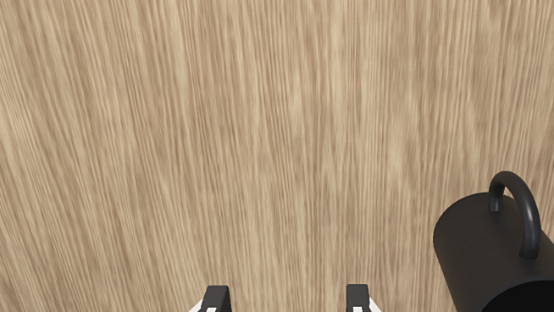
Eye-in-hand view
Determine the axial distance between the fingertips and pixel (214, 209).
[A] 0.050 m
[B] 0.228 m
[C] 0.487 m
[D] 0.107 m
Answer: [B] 0.228 m
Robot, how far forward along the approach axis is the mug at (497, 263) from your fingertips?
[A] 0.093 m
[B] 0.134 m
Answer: [B] 0.134 m
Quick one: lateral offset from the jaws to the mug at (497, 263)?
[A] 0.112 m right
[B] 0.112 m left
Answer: [A] 0.112 m right
